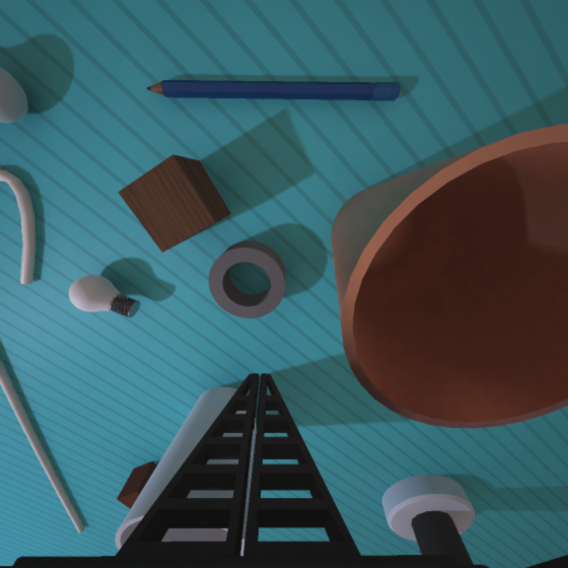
1. So is the cup @ (462, 285) further from the camera than 5.2 centimeters, would you say?
yep
2. Estimate the camera's range to the pencil @ (278, 89). Answer in centimeters.
12.8 centimeters
3. Could you work out the distance between the pencil @ (278, 89) and the block @ (174, 201)? Answer in centimeters.
8.0 centimeters
4. Estimate how far the cup @ (462, 285) lies from the bulb @ (100, 296) in the physical scene. Answer in centimeters.
21.8 centimeters
